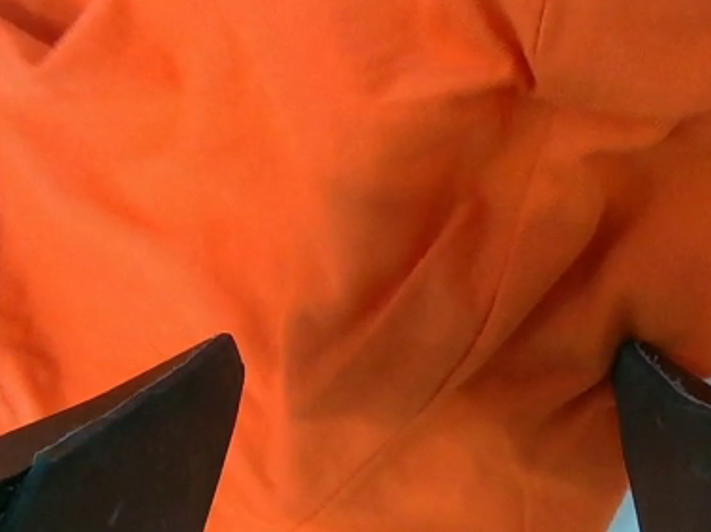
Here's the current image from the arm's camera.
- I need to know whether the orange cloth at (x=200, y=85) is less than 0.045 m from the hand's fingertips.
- no
